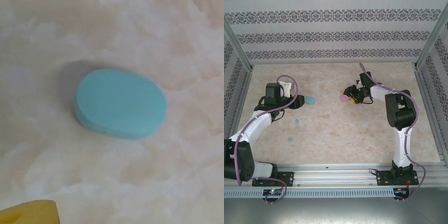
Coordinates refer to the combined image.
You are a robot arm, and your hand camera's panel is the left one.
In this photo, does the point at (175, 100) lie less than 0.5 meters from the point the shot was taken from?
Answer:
Yes.
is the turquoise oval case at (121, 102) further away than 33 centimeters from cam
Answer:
No.
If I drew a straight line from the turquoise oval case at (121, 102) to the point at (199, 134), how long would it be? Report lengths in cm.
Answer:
6.9 centimeters.
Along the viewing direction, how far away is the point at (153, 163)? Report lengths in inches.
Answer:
10.2 inches.
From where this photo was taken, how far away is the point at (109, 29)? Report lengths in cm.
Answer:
28.8 centimeters.
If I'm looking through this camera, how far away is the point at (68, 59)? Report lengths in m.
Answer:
0.273 meters.
